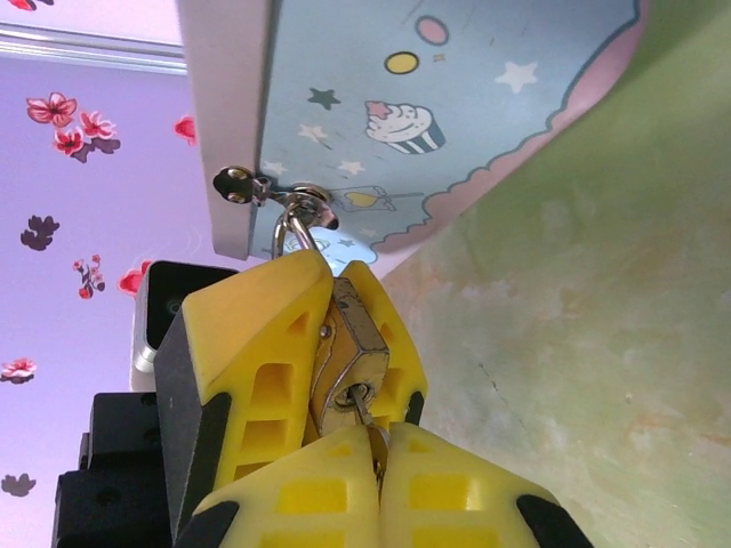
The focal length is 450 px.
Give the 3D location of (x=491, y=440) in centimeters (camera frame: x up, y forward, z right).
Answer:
(-6.6, 17.6, 4.9)

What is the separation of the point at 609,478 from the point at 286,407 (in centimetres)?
8.9

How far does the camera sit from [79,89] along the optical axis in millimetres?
717

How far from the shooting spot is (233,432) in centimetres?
9.5

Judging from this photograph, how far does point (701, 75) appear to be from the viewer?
0.094 meters

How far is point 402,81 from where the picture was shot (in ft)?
0.290

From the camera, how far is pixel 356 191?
5.07 inches

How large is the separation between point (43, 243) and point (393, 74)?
781 millimetres

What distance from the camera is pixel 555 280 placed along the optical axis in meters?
0.139

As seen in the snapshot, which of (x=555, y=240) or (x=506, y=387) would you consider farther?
(x=506, y=387)

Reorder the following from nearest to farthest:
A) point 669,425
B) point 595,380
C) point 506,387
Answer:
point 669,425 → point 595,380 → point 506,387

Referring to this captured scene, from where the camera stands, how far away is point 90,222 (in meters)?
0.702

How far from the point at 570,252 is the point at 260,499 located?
0.361ft

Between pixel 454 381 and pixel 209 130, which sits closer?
pixel 209 130

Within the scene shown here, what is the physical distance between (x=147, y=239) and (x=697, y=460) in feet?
2.515

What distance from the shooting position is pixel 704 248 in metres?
0.094

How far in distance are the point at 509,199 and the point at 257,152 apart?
0.306ft

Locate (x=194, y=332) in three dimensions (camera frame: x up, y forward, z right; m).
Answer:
(-0.014, 0.104, -0.041)

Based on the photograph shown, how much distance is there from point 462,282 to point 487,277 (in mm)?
21

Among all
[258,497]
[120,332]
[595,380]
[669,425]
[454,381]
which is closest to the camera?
[258,497]

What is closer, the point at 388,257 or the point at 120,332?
the point at 388,257

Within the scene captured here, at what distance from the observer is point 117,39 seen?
2.344 feet

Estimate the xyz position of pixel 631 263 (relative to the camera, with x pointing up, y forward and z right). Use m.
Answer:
(0.003, 0.112, 0.067)
